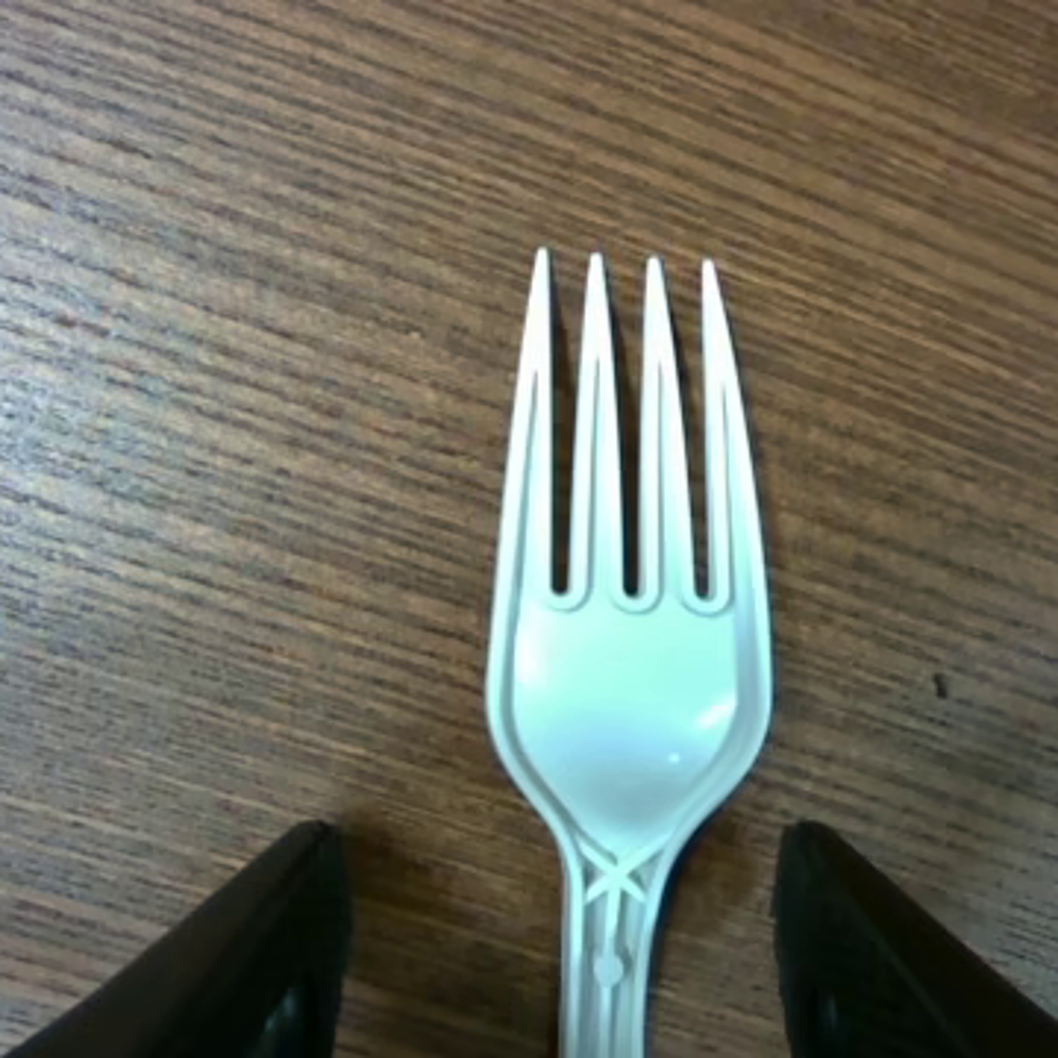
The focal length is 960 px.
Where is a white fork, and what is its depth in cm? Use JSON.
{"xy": [624, 674], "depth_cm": 10.2}
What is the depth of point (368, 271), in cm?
10.3
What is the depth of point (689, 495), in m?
0.105
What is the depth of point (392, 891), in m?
0.101
